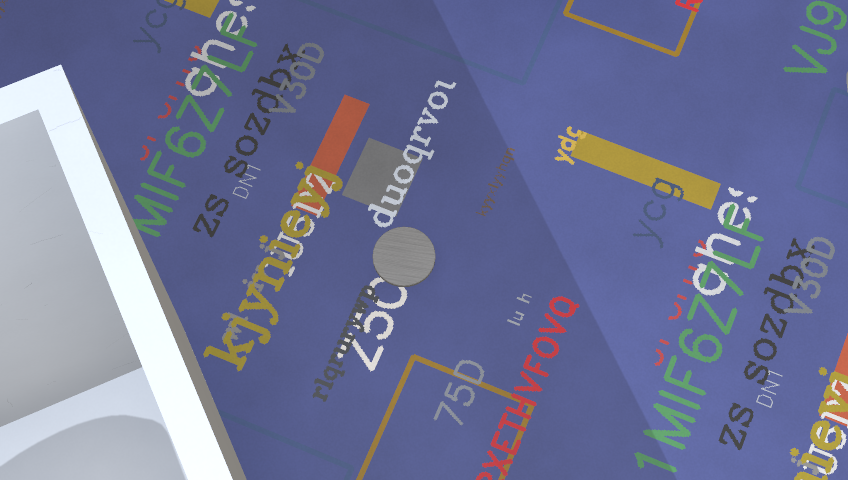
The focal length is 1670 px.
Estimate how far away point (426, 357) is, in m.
0.621
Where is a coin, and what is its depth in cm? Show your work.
Position in the image: (404, 256)
Opposite edges: (373, 257), (434, 257)
Span in the image = 434 − 373 = 61 px
Physical span ≈ 2.3 cm
Depth = focal length × physical span / span in the image = 1670 × 2.3 / 61 = 63.0 cm
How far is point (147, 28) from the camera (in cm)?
66.9
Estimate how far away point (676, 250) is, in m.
0.635
